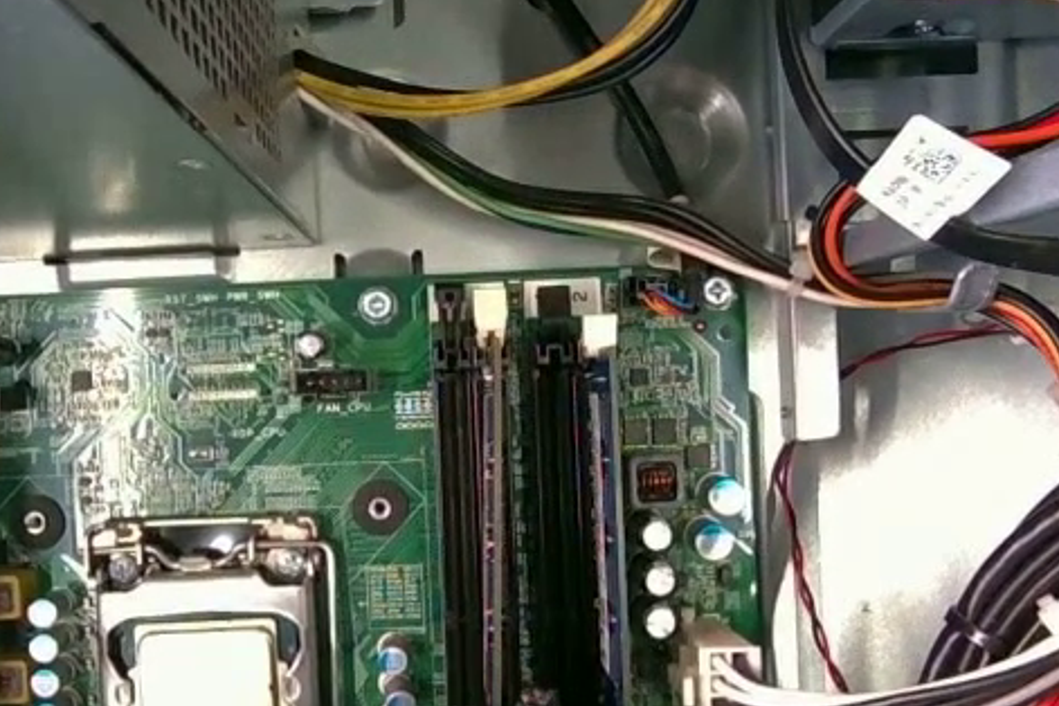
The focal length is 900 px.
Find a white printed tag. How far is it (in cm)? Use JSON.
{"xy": [934, 174], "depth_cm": 11.6}
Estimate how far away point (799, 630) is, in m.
0.198
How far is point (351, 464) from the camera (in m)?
0.192
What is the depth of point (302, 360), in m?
0.191
